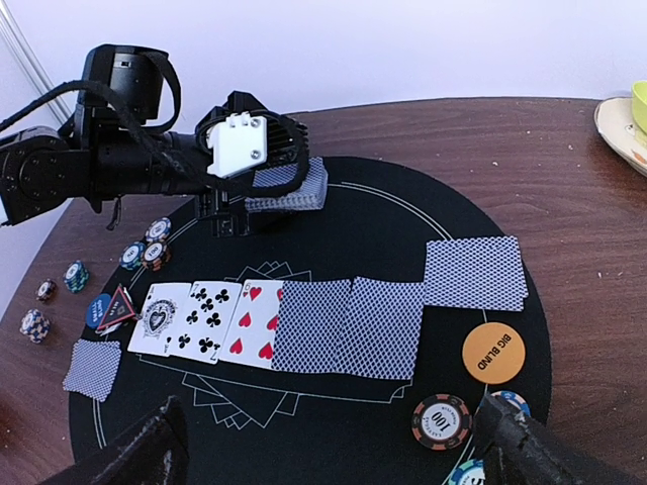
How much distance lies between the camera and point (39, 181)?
0.581 ft

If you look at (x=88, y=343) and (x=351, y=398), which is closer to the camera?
(x=351, y=398)

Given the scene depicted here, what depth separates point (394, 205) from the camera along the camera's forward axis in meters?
0.345

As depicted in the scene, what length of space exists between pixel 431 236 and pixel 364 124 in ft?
0.734

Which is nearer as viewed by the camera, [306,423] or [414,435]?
[414,435]

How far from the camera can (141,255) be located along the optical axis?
15.06 inches

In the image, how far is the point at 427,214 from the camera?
1.073 feet

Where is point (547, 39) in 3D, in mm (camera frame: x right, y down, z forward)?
(309, -282, 358)

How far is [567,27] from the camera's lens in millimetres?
335

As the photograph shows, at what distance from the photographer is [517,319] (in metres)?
0.236

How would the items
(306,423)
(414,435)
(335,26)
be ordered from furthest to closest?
(335,26) > (306,423) > (414,435)

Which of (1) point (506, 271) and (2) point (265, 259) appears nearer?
(1) point (506, 271)

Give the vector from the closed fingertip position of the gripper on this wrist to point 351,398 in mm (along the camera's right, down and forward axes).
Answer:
(15, 62, 142)

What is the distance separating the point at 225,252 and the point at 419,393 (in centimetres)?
24.4

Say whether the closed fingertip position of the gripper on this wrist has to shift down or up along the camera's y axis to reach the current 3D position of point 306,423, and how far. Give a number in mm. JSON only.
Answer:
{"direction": "down", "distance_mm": 81}

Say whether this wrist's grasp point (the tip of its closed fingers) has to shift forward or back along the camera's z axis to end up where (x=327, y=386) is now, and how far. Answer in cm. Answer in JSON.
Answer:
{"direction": "forward", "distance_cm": 15.3}

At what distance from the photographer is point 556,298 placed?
239 mm

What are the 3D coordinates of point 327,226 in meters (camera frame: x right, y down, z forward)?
(-0.002, -0.013, 0.349)

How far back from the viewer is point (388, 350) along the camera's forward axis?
251mm

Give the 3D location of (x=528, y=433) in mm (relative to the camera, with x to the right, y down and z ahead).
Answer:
(48, 47, 64)

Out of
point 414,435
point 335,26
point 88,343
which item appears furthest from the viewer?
point 335,26

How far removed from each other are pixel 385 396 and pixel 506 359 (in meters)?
0.093

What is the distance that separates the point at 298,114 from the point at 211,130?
279 millimetres

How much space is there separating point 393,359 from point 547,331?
0.124 m

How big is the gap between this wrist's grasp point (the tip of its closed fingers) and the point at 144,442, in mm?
54

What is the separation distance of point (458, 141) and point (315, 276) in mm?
243

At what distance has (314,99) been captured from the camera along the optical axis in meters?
0.515
